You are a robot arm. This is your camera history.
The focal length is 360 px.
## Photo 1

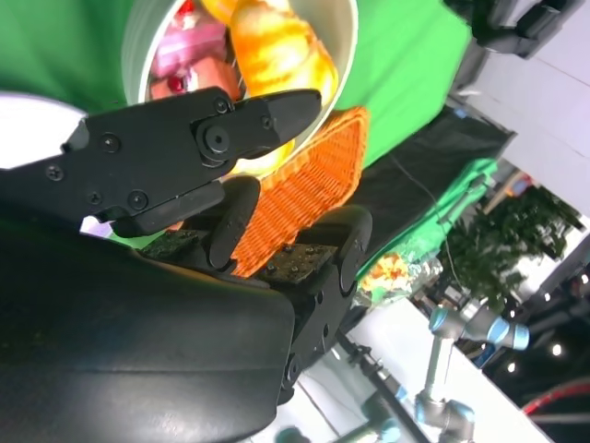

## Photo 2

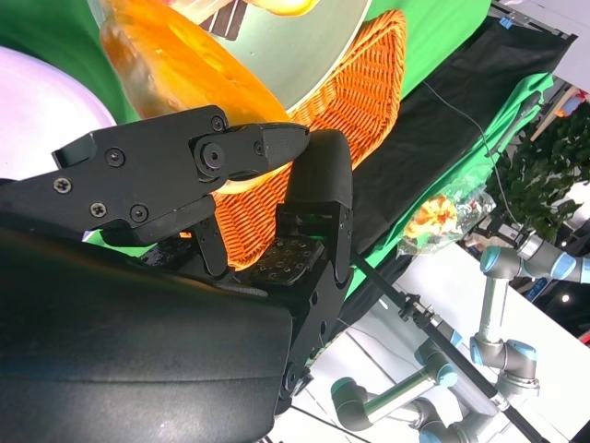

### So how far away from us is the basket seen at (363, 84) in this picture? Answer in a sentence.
The z-distance from the camera to the basket seen at (363, 84) is 443 millimetres.

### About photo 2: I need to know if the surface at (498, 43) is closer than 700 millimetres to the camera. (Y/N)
N

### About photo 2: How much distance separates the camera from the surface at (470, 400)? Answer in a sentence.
Looking through the camera, the surface at (470, 400) is about 1462 millimetres away.

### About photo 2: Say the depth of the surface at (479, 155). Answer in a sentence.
Judging by eye, the surface at (479, 155) is 993 millimetres from the camera.

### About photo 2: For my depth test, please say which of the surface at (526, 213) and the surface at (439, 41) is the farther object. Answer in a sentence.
From the camera's viewpoint, the farther of the surface at (526, 213) and the surface at (439, 41) is the surface at (526, 213).

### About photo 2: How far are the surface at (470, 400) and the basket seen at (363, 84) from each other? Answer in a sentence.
From the surface at (470, 400) to the basket seen at (363, 84) it is 1502 millimetres.

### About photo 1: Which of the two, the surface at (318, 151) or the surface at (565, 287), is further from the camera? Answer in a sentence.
When the surface at (318, 151) and the surface at (565, 287) are compared by camera distance, the farther is the surface at (565, 287).

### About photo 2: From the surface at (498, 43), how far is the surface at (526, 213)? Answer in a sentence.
A straight line from the surface at (498, 43) to the surface at (526, 213) would be 3515 millimetres long.

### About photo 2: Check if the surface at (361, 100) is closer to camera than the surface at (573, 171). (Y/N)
Y

